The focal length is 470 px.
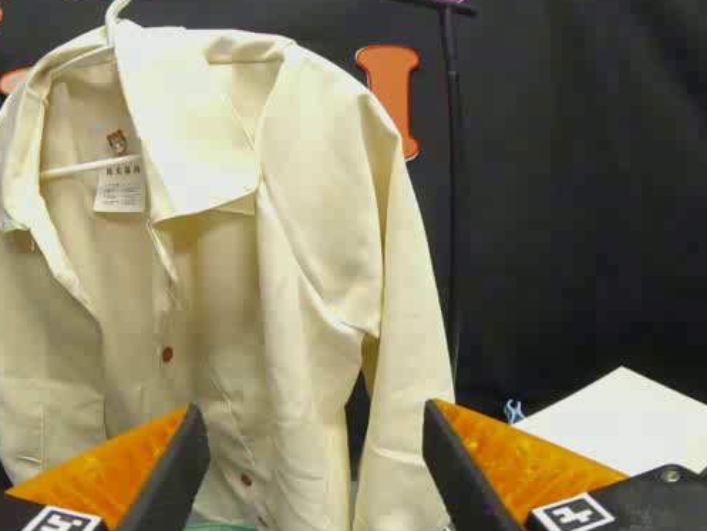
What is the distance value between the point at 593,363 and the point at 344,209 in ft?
4.50

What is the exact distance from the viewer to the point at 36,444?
0.38 metres

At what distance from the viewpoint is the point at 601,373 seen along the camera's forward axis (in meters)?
1.32

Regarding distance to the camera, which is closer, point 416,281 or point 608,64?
point 416,281

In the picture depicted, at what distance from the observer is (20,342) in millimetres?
357

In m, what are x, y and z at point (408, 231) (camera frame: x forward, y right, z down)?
(0.322, 0.040, -0.027)

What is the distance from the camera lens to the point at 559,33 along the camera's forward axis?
113.0 centimetres

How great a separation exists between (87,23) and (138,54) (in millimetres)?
640

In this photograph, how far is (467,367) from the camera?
1346mm

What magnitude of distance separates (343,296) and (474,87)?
965 millimetres

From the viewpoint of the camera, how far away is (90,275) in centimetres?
35.1

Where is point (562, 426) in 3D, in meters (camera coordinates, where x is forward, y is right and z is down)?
(0.828, 0.439, 0.390)

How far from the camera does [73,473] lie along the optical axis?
0.314 feet

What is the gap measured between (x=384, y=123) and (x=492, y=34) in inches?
40.05

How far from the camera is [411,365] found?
337 mm

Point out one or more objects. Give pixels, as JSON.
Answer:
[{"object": "white hanger", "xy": [115, 6]}]

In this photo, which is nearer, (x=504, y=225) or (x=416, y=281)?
(x=416, y=281)

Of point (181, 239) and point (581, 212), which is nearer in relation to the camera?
point (181, 239)
